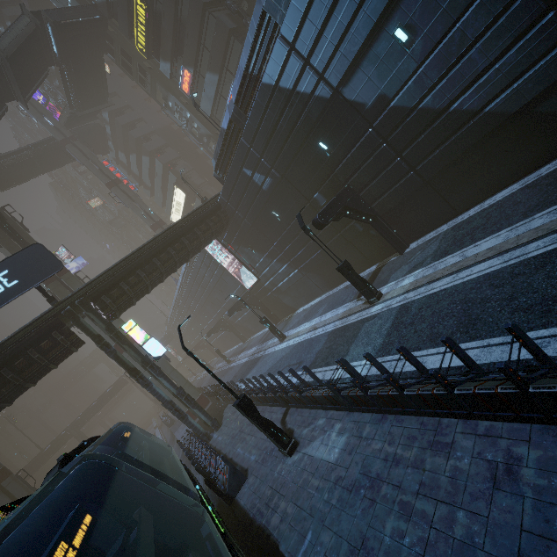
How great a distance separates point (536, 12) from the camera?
8.47 meters

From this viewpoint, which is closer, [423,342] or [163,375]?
[423,342]

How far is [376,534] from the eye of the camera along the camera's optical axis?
514 centimetres

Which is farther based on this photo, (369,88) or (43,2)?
(43,2)

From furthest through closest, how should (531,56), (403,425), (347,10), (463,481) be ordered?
(347,10)
(531,56)
(403,425)
(463,481)

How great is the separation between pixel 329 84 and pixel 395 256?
948 centimetres

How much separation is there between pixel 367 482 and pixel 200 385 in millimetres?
42040

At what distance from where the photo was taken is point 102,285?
1775 cm

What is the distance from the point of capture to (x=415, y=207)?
14542mm

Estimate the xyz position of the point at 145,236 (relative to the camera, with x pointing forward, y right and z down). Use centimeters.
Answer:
(7246, -3442, -1075)

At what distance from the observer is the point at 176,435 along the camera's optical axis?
2817cm

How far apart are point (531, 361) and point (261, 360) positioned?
19.8 meters

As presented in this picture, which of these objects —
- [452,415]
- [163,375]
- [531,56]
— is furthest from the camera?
[163,375]

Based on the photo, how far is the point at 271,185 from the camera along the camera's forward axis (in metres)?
19.1

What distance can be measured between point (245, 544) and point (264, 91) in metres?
19.3

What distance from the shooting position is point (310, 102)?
46.0 feet

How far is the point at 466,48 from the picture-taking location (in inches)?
385

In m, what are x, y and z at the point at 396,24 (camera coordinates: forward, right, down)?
(10.54, 4.40, -9.49)

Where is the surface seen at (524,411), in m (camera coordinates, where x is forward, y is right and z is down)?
(4.50, 3.93, 2.13)

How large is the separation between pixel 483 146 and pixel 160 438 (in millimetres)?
44321

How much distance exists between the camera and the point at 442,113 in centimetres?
1146

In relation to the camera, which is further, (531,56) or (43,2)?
(43,2)

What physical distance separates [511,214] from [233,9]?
26898 millimetres
